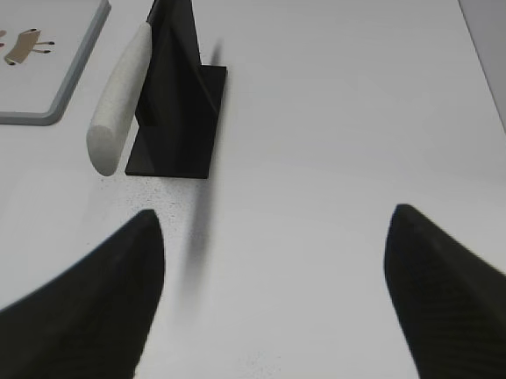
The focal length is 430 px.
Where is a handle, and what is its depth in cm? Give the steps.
Location: (118, 107)
Edges: (103, 92), (136, 102)
Size in the image = sqrt((136 - 103)^2 + (102 - 92)^2) = 34 px
Physical size ≈ 2.1 cm
Distance = focal length * physical size / size in the image = 430 * 2.1 / 34 = 26.6 cm
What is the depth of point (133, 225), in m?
0.104
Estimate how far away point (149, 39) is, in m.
0.327
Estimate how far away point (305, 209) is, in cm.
39.5
